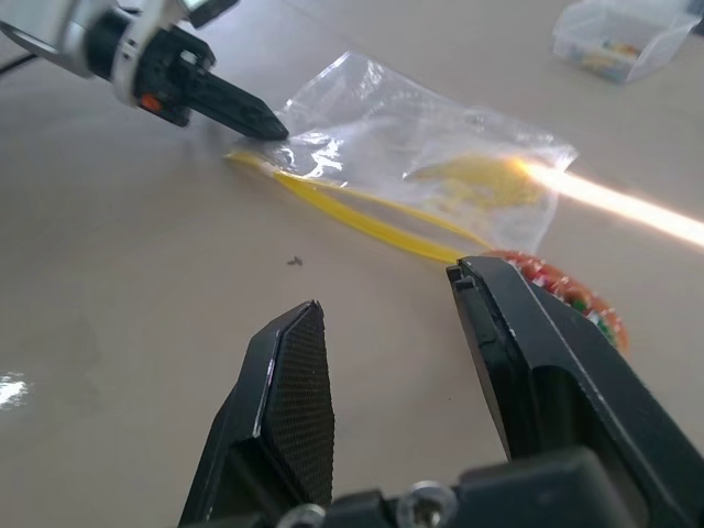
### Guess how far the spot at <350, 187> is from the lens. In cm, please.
about 29.0 centimeters

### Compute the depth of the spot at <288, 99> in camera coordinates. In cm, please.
about 36.2 centimeters

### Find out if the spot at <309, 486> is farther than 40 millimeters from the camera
yep

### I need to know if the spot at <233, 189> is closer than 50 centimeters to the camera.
yep

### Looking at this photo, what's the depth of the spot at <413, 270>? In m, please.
about 0.250 meters

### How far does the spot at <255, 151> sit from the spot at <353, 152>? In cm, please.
about 7.2 centimeters

